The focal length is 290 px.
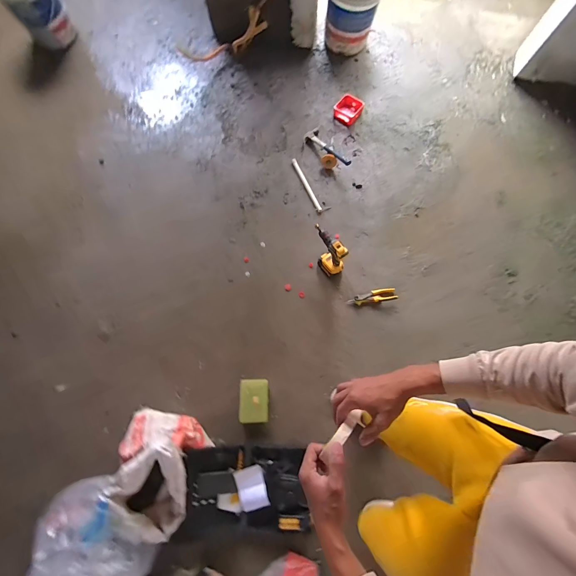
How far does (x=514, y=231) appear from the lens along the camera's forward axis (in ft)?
4.831

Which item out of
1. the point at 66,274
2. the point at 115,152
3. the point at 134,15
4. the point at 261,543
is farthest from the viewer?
the point at 134,15

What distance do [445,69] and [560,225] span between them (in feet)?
3.631

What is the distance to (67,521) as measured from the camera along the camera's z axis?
1061 millimetres

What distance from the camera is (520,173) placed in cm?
152.0

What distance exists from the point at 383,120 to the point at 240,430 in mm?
1769

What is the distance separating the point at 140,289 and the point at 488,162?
1875 mm

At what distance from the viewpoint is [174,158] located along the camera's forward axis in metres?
1.518

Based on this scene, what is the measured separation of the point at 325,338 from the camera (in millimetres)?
1339

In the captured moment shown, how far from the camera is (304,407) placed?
4.214 feet

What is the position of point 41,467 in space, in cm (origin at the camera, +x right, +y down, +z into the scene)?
(-124.2, 90.4, 147.3)

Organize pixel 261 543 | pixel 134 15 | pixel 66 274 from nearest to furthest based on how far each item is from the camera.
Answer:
pixel 261 543 → pixel 66 274 → pixel 134 15

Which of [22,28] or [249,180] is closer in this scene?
[249,180]

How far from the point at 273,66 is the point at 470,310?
1.647 meters

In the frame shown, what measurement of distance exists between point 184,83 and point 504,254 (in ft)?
6.458

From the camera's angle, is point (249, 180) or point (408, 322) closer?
point (408, 322)

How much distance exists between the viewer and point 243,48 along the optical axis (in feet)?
5.197

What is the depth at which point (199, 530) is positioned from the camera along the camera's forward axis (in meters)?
1.096

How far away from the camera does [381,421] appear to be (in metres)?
0.449

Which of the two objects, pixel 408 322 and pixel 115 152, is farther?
pixel 115 152

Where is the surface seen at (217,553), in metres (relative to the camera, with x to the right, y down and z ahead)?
(-0.263, 0.992, 1.090)

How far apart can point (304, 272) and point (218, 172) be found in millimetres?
701

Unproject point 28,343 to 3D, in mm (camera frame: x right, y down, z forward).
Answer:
(-1079, 231, 1212)
